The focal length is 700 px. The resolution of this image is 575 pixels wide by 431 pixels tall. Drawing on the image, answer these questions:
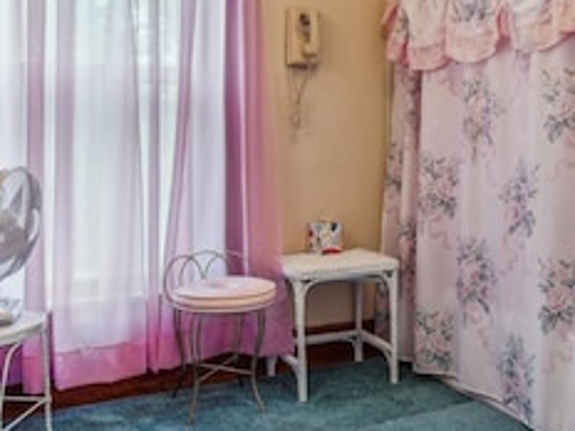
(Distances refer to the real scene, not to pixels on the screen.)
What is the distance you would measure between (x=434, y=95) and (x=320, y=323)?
3.92ft

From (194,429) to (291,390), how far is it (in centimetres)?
49

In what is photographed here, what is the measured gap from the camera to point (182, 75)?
115 inches

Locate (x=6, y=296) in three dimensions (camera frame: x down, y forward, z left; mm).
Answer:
(269, 2784, 1008)

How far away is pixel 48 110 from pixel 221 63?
0.71 m

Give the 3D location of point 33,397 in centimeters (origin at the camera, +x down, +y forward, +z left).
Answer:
(64, 281, 90)

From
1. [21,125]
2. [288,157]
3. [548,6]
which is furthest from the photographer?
[288,157]

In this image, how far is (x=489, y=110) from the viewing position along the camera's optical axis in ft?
8.84

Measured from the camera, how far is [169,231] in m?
3.00

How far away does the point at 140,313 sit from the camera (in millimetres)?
3012

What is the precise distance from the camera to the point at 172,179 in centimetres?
298

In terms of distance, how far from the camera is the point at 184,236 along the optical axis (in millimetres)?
3048

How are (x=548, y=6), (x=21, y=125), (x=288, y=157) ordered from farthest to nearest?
(x=288, y=157), (x=21, y=125), (x=548, y=6)

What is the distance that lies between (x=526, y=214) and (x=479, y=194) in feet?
0.93

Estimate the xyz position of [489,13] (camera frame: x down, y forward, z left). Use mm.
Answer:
(-801, 2605, -802)

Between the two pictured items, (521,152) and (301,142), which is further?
(301,142)

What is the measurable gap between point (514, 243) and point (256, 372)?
1.28 metres

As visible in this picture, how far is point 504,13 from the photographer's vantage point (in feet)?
8.30

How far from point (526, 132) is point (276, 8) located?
1314 millimetres

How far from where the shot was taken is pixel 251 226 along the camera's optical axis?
310 centimetres

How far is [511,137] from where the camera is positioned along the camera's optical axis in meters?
2.59

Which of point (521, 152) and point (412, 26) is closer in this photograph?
point (521, 152)

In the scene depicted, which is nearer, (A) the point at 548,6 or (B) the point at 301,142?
(A) the point at 548,6
